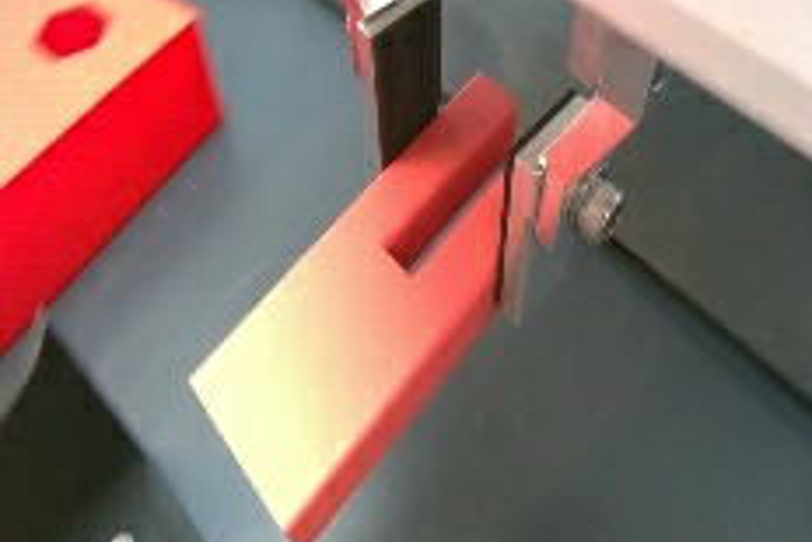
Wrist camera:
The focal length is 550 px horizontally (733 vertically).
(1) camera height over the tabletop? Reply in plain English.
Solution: The camera is at 210 millimeters.
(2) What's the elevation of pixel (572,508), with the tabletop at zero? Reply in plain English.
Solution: Its height is 0 millimeters.
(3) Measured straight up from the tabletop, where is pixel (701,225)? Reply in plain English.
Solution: It's 26 millimeters up.
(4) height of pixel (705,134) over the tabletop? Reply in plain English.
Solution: Its height is 46 millimeters.
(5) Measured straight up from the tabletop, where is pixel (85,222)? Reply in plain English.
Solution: It's 15 millimeters up.
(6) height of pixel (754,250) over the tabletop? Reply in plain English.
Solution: Its height is 30 millimeters.
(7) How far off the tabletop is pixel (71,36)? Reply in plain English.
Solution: It's 42 millimeters up.
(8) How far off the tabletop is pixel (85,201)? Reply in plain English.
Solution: Its height is 22 millimeters.
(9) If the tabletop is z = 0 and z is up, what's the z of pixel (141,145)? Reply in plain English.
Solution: It's 23 millimeters up.
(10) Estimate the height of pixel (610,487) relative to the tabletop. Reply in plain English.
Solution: It's 0 millimeters up.
